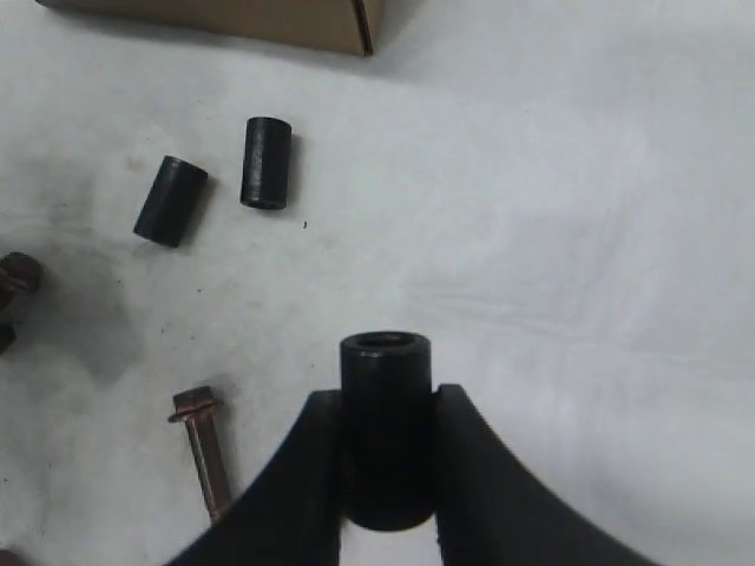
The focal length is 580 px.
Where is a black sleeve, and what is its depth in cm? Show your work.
Location: (388, 438)
Endpoints: (385, 331), (390, 530)
Apparent size = √((390 − 385)² + (530 − 331)²) = 199 px
True size ≈ 3.7 cm
Distance from the camera = focal length × true size ÷ apparent size = 580 × 3.7 ÷ 199 = 10.8 cm
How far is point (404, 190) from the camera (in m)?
0.24
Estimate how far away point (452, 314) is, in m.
0.23
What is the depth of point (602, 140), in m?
0.23
